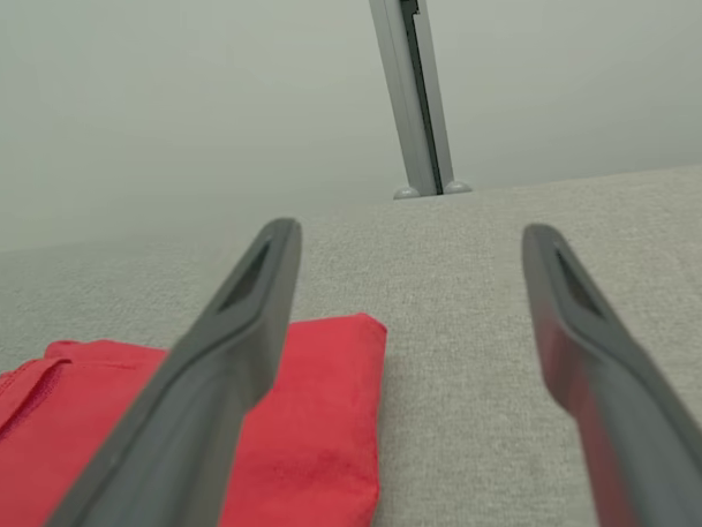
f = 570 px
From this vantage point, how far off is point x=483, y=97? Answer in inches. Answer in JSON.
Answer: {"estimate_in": 26.4}
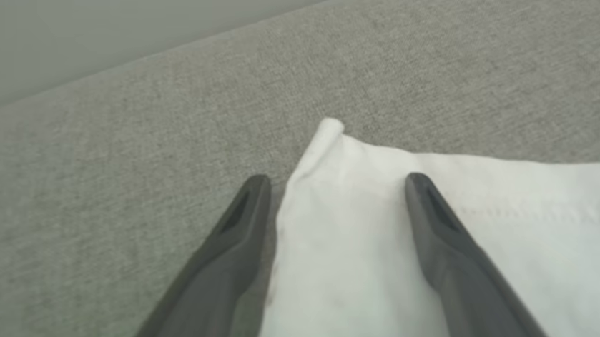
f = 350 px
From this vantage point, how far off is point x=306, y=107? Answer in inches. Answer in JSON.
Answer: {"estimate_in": 4.5}
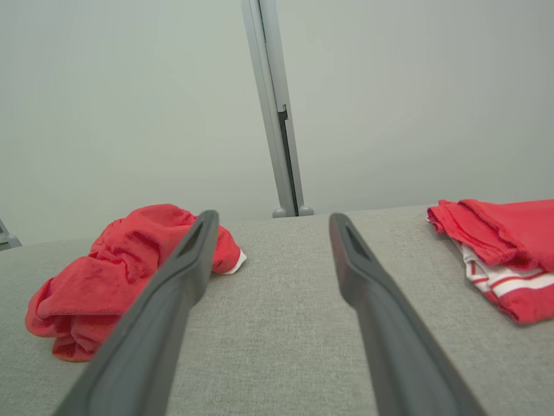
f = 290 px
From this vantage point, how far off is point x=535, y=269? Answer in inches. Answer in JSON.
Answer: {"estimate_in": 9.2}
